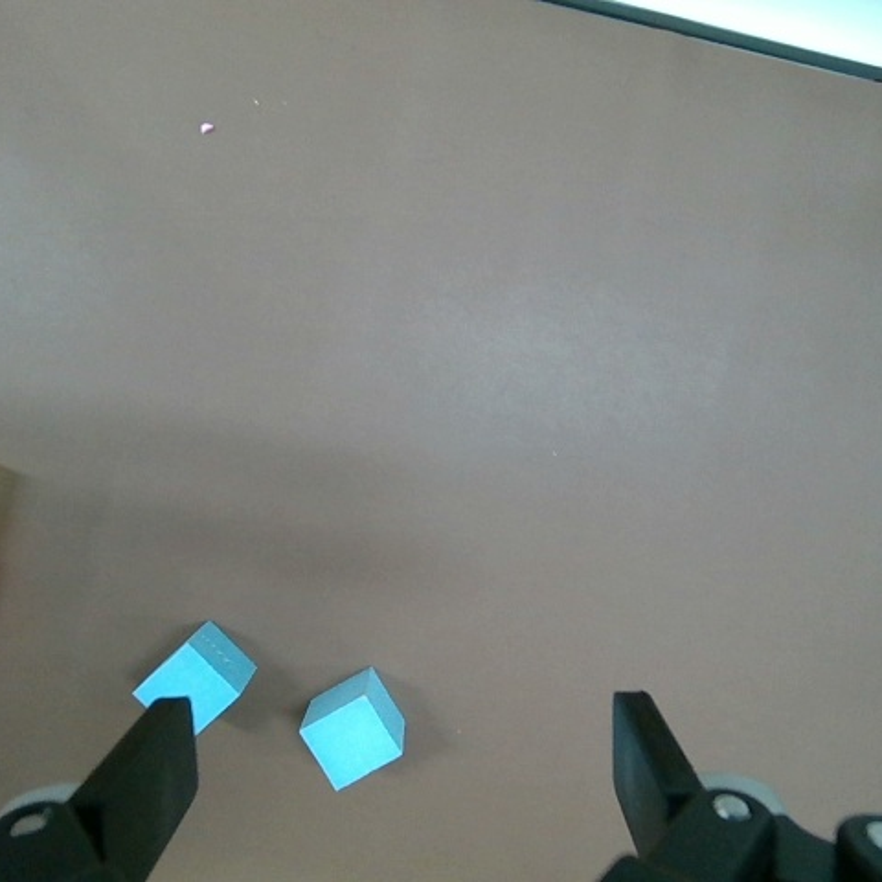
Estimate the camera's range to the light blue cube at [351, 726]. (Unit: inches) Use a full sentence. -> The camera is separated from the light blue cube at [351, 726] by 22.1 inches.
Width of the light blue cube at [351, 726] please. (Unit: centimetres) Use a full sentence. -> The true width of the light blue cube at [351, 726] is 7.8 centimetres.
